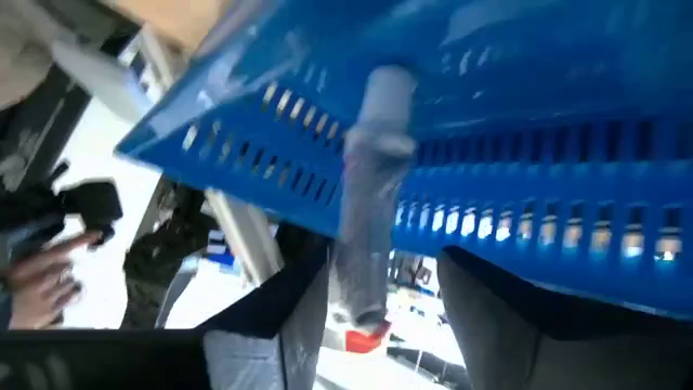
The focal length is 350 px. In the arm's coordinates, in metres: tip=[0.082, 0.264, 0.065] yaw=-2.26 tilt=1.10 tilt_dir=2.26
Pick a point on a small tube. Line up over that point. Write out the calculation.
Small tube: pixel (368, 195)
Where the gripper would land: (381, 258)
Offset right in the picture ≈ -0.010 m
Offset up in the picture ≈ 0.007 m
Picture right, in the arm's axes = (cos(yaw), sin(yaw)) = (cos(-2.26), sin(-2.26)) = (-0.636, -0.772)
Picture up, in the arm's axes = (-sin(yaw), cos(yaw)) = (0.772, -0.636)
Move = offset right · picture right + offset up · picture up = -0.010 · (-0.636, -0.772) + 0.007 · (0.772, -0.636) = (0.012, 0.003) m
New position = tip + move = (0.082, 0.264) + (0.012, 0.003) = (0.094, 0.267) m
Distance to move = √(0.012² + 0.003²) = 0.012 m
Already lined up (within 0.02 m)? 0.012 < 0.02, so yes
